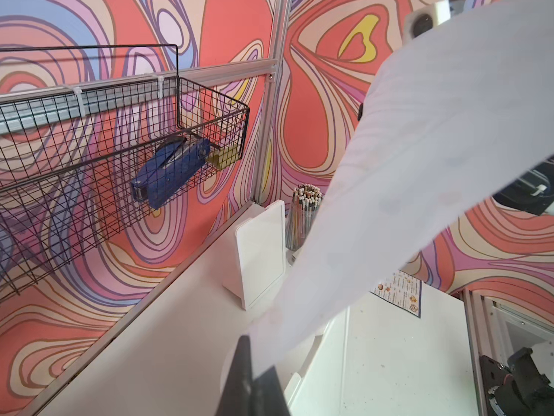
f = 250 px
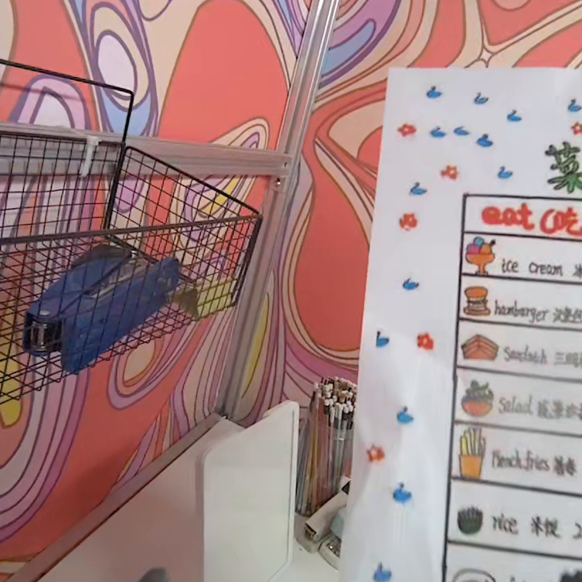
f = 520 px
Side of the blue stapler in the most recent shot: left.
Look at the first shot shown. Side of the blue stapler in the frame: left.
